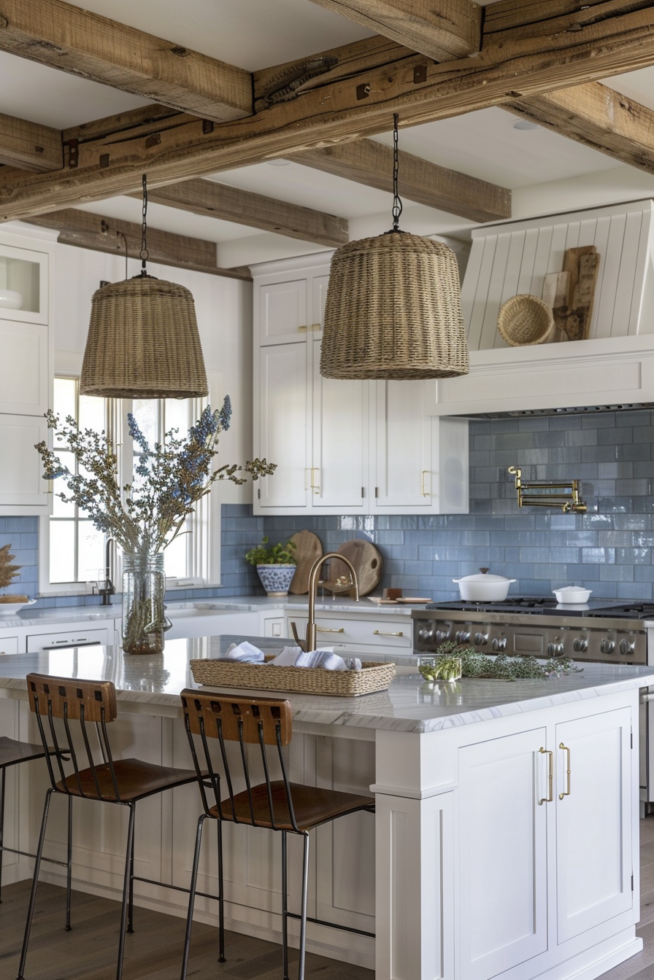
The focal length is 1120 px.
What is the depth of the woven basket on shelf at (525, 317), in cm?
566.0
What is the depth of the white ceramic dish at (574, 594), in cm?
566.4
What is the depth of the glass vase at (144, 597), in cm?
425.0
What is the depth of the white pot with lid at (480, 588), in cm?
594.9
